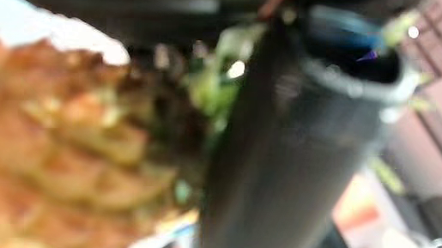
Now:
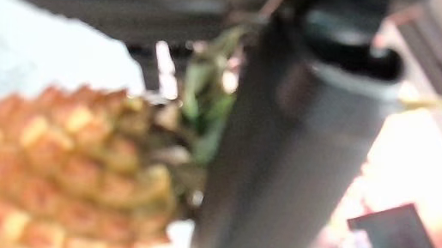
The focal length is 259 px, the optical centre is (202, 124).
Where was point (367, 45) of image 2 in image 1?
on the gripper
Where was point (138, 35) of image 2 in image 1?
on the gripper
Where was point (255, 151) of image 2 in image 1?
on the gripper
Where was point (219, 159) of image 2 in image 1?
on the gripper
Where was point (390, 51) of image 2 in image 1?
on the gripper
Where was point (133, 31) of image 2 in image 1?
on the gripper
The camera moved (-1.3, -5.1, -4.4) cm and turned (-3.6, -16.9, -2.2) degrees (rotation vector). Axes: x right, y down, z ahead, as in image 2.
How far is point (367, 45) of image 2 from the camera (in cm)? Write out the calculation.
Same point in image 1: it moves with the camera, so can't triangulate
Estimated depth ≈ 5.7 cm
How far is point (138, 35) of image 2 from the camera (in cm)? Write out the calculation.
Same point in image 1: it moves with the camera, so can't triangulate
Estimated depth ≈ 7.0 cm
